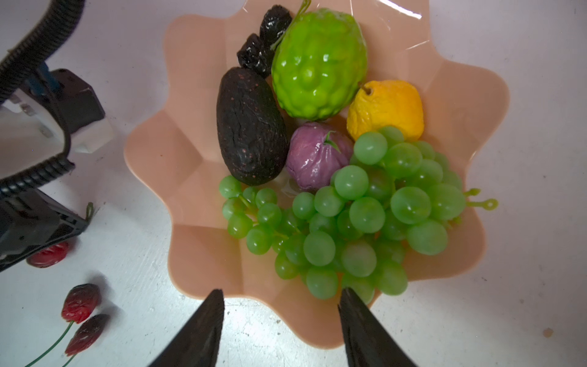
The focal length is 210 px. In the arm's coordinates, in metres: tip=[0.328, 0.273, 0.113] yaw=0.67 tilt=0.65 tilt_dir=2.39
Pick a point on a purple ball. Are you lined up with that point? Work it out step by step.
Purple ball: at (315, 159)
Spot straight below the gripper: (288, 274)
Offset right in the image: about 0.020 m
Offset up in the image: about 0.073 m
Image right, in the arm's axes = (cos(yaw), sin(yaw)) = (cos(0.67), sin(0.67)) = (0.784, 0.621)
Image up, in the arm's axes = (-sin(yaw), cos(yaw)) = (-0.621, 0.784)
Move = offset right * image right + offset up * image up = 0.020 * (0.784, 0.621) + 0.073 * (-0.621, 0.784) = (-0.030, 0.070) m
New position = tip + move = (0.328, 0.273) + (-0.030, 0.070) = (0.298, 0.343) m
Distance to move = sqrt((-0.030)^2 + 0.070^2) = 0.076 m
Lined up (within 0.02 m)? 0.076 >= 0.02, so no
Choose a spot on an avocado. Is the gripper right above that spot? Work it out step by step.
Avocado: at (253, 140)
Spot straight below the gripper: (288, 274)
Offset right in the image: about -0.023 m
Offset up in the image: about 0.087 m
Image right, in the arm's axes = (cos(yaw), sin(yaw)) = (cos(0.67), sin(0.67)) = (0.784, 0.621)
Image up, in the arm's axes = (-sin(yaw), cos(yaw)) = (-0.621, 0.784)
Move = offset right * image right + offset up * image up = -0.023 * (0.784, 0.621) + 0.087 * (-0.621, 0.784) = (-0.072, 0.054) m
New position = tip + move = (0.328, 0.273) + (-0.072, 0.054) = (0.256, 0.327) m
Distance to move = sqrt((-0.072)^2 + 0.054^2) = 0.090 m
Lined up (within 0.02 m)? 0.090 >= 0.02, so no
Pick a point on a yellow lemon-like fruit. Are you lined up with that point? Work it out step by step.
Yellow lemon-like fruit: at (390, 106)
Spot straight below the gripper: (288, 274)
Offset right in the image: about 0.068 m
Offset up in the image: about 0.100 m
Image right, in the arm's axes = (cos(yaw), sin(yaw)) = (cos(0.67), sin(0.67)) = (0.784, 0.621)
Image up, in the arm's axes = (-sin(yaw), cos(yaw)) = (-0.621, 0.784)
Move = offset right * image right + offset up * image up = 0.068 * (0.784, 0.621) + 0.100 * (-0.621, 0.784) = (-0.009, 0.121) m
New position = tip + move = (0.328, 0.273) + (-0.009, 0.121) = (0.319, 0.394) m
Distance to move = sqrt((-0.009)^2 + 0.121^2) = 0.121 m
Lined up (within 0.02 m)? 0.121 >= 0.02, so no
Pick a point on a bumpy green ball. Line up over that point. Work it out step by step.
Bumpy green ball: at (319, 70)
Spot straight below the gripper: (288, 274)
Offset right in the image: about 0.023 m
Offset up in the image: about 0.122 m
Image right, in the arm's axes = (cos(yaw), sin(yaw)) = (cos(0.67), sin(0.67)) = (0.784, 0.621)
Image up, in the arm's axes = (-sin(yaw), cos(yaw)) = (-0.621, 0.784)
Move = offset right * image right + offset up * image up = 0.023 * (0.784, 0.621) + 0.122 * (-0.621, 0.784) = (-0.058, 0.110) m
New position = tip + move = (0.328, 0.273) + (-0.058, 0.110) = (0.270, 0.383) m
Distance to move = sqrt((-0.058)^2 + 0.110^2) = 0.124 m
Lined up before the move (within 0.02 m)? 0.124 >= 0.02, so no
